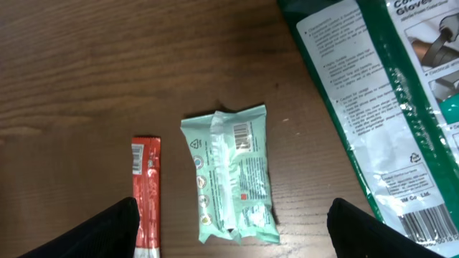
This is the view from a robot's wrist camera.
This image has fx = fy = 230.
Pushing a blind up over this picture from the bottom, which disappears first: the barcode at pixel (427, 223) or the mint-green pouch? the barcode
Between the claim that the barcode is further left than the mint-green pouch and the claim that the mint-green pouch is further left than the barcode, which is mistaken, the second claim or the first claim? the first claim
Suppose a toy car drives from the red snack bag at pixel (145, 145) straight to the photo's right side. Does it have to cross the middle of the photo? yes
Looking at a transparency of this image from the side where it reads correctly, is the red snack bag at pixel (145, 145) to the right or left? left
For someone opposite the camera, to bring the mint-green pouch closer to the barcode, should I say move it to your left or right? left
